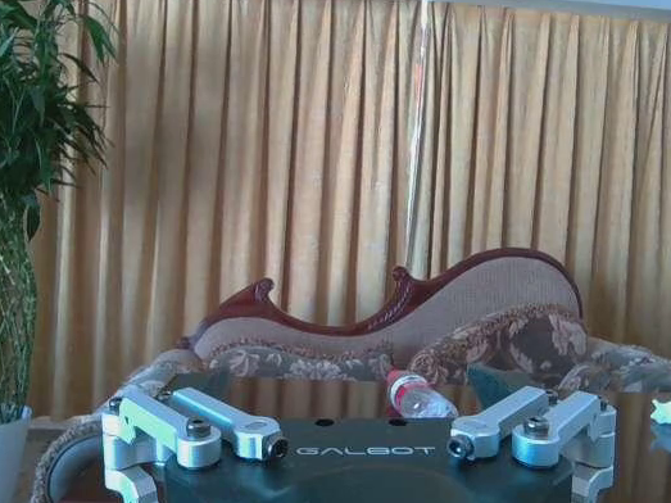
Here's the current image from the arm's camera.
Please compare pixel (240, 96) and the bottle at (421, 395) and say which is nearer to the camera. The bottle at (421, 395) is nearer the lens.
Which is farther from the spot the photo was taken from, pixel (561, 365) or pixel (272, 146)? Farther: pixel (272, 146)
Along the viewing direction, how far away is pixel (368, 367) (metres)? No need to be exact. Pixel (368, 367) sits about 1.9 m away.
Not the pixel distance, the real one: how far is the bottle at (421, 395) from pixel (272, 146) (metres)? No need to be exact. Roughly 2.1 m in a straight line.
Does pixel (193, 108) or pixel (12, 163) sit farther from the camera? It's pixel (193, 108).
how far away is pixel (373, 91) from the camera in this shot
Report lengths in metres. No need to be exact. The camera is 2.7 m from pixel (373, 91).
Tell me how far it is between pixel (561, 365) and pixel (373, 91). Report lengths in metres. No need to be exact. That's roughly 1.6 m.
